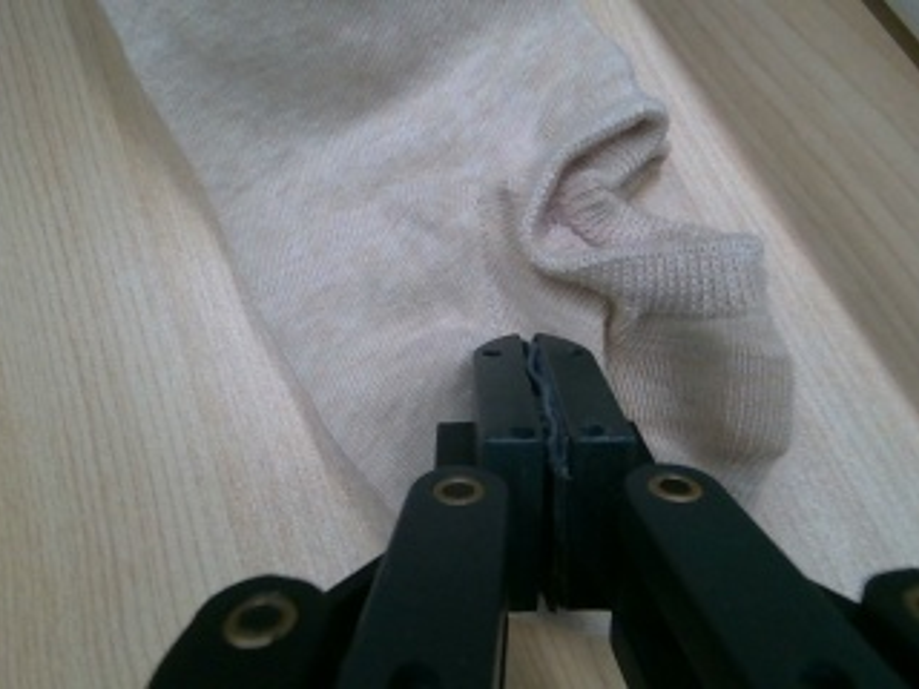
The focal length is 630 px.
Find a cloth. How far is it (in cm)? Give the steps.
Position in the image: (420, 136)
Opposite edges: (260, 317), (664, 117)
Span in the image = sqrt((664 - 260)^2 + (317 - 117)^2) = 451 px
Actual span: about 8.5 cm
Depth = focal length * actual span / span in the image = 630 * 8.5 / 451 = 11.9 cm
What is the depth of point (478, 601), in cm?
4.9
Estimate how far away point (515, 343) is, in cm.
9.0
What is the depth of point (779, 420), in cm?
9.6
